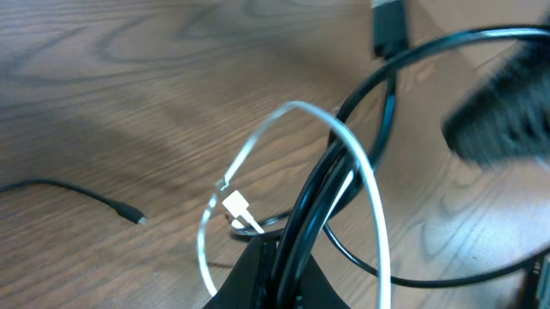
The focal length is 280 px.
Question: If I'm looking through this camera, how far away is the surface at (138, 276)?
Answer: 254 millimeters.

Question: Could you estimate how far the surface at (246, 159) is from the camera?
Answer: 349 millimeters.

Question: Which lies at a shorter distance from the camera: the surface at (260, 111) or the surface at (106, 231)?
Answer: The surface at (106, 231).

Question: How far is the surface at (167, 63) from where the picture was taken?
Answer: 356 millimeters.

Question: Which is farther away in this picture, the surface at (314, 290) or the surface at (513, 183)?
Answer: The surface at (513, 183).

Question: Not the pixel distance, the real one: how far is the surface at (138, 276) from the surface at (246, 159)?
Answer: 168 millimeters.

